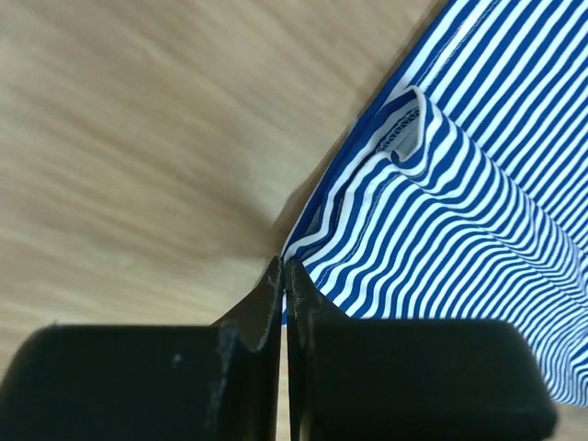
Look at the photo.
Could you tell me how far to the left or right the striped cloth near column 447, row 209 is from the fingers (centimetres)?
Right: 7.8 cm

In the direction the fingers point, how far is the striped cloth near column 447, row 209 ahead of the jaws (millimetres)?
34 mm

